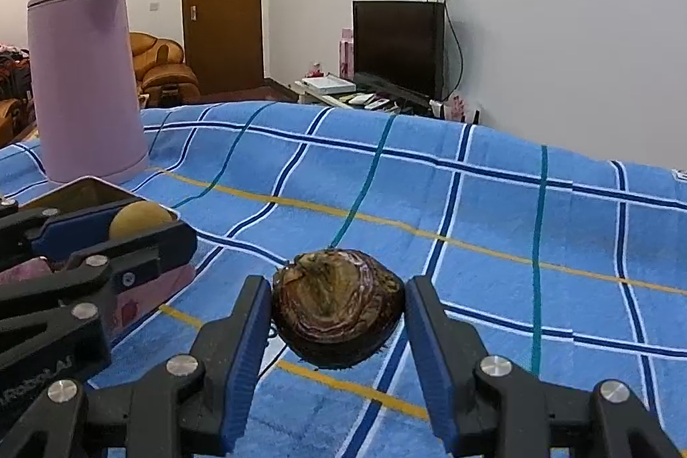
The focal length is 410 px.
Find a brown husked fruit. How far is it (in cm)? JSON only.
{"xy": [339, 315], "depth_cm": 11.2}
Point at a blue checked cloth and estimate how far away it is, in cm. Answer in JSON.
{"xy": [565, 243], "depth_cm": 29.5}
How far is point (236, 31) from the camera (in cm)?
422.7
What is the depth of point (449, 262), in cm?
28.6
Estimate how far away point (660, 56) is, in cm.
90.4
